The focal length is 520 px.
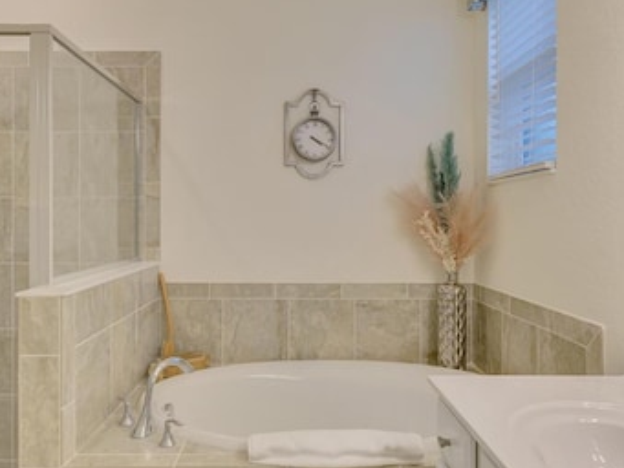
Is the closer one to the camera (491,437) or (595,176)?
(491,437)

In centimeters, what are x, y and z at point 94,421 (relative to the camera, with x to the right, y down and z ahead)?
(-70, 60, 165)

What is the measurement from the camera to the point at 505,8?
7.17 ft

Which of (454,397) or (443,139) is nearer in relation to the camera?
(454,397)

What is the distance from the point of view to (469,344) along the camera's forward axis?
246cm

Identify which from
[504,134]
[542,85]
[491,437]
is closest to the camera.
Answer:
[491,437]

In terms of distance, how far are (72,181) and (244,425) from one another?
4.07ft

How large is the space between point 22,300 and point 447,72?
2.03 m

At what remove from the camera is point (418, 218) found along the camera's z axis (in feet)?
8.05

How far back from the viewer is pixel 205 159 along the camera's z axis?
2.43 m

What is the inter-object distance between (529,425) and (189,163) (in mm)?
1834

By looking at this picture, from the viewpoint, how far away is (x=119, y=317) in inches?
74.8

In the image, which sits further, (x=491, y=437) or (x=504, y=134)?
(x=504, y=134)

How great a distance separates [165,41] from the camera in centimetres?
240

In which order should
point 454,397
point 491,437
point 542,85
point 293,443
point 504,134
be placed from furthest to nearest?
point 504,134, point 542,85, point 293,443, point 454,397, point 491,437

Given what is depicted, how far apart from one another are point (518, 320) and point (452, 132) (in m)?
0.93

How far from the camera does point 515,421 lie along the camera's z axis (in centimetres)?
106

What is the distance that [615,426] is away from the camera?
1.07m

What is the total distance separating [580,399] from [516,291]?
908 mm

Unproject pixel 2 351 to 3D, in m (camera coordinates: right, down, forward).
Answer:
(-1.06, 0.40, 1.73)

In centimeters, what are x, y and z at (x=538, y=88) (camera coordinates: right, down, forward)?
(81, -52, 192)

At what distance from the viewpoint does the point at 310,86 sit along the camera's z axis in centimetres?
244

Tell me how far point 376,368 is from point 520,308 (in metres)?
0.69
